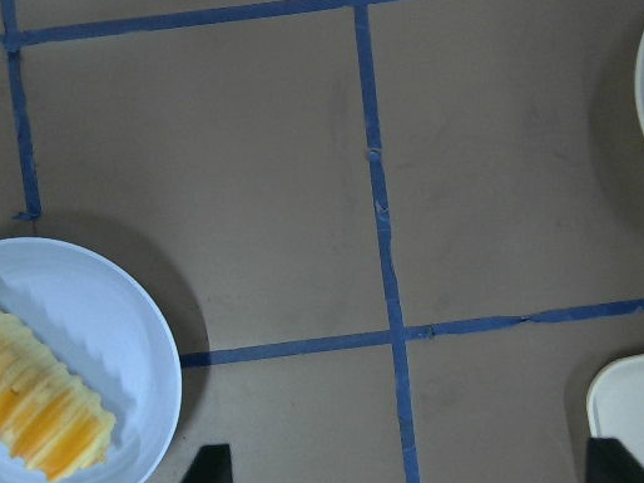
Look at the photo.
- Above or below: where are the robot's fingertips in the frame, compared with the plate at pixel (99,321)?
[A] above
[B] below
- B
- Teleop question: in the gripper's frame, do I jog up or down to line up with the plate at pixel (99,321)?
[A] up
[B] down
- B
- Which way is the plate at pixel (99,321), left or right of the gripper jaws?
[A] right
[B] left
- B
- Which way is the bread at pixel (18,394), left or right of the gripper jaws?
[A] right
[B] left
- B
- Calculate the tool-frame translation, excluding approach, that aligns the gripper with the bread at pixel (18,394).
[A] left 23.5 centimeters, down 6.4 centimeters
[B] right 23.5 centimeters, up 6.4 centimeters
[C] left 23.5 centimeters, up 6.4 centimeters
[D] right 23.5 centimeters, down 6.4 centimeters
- A
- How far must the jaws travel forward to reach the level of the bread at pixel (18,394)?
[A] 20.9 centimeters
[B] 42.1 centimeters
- A
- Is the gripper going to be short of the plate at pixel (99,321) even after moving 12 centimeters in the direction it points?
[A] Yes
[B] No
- A
